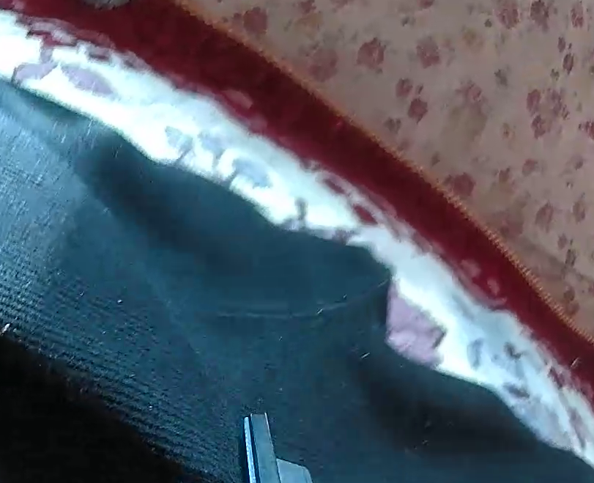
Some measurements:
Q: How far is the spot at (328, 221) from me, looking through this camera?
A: 0.298m
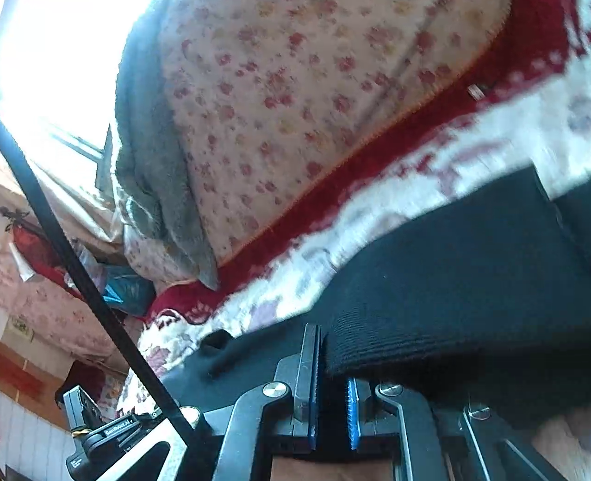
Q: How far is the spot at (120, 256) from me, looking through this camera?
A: 1.118m
